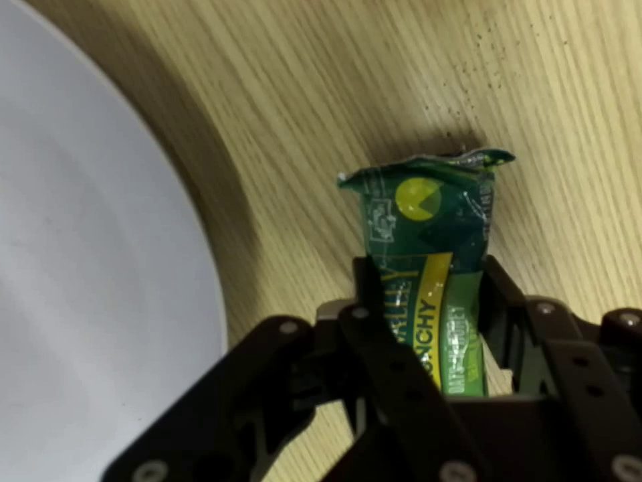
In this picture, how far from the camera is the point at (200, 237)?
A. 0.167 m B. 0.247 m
A
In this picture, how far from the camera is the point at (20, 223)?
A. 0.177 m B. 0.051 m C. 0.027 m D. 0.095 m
A
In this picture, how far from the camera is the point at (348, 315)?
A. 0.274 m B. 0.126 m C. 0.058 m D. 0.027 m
B
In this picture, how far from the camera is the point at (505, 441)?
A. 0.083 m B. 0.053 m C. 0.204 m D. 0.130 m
A
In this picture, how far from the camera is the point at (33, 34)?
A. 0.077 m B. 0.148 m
B
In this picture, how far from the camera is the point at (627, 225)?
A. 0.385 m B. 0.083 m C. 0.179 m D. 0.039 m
C
